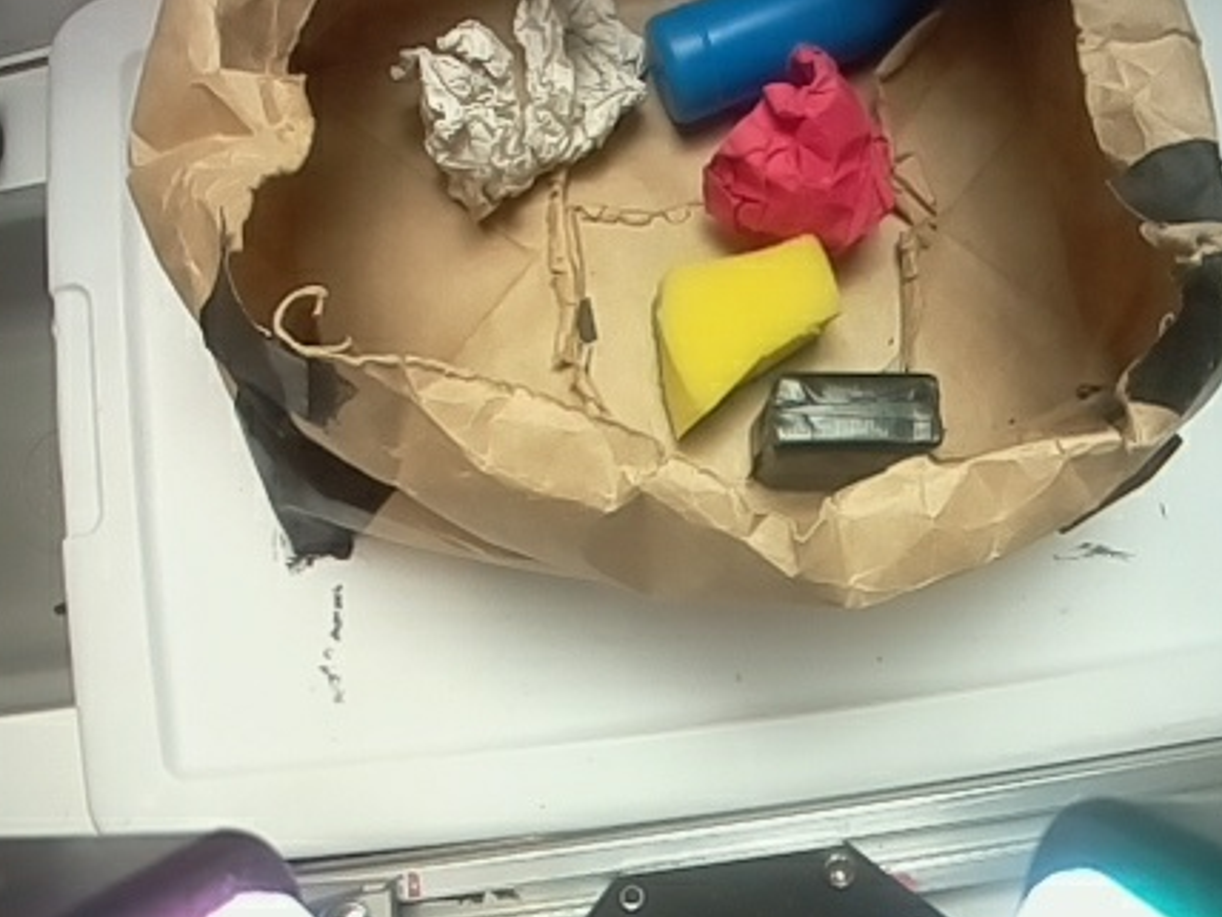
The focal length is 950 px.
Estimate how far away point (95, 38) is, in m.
0.31
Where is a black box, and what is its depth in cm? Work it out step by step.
Position in the image: (849, 424)
Edge pixels: (751, 435), (939, 430)
Size in pixels = sqrt((939 - 751)^2 + (435 - 430)^2) = 188 px
Real size: about 5.2 cm
Depth = focal length * real size / size in pixels = 950 * 5.2 / 188 = 26.3 cm
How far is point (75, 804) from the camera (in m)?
0.29
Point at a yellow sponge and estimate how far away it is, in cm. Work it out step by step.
Position in the image: (735, 332)
Edge pixels: (662, 356), (836, 313)
Size in pixels = sqrt((836 - 662)^2 + (356 - 313)^2) = 179 px
Real size: about 5.4 cm
Depth = focal length * real size / size in pixels = 950 * 5.4 / 179 = 28.7 cm
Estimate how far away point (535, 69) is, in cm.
28.0
